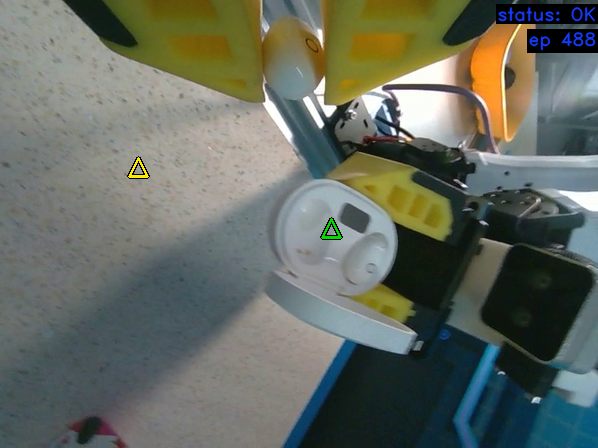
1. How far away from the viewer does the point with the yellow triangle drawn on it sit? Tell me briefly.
About 304 mm.
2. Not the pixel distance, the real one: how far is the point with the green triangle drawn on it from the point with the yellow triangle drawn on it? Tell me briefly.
Best guess: 223 mm.
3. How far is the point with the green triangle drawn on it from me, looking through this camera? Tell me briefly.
Roughly 141 mm.
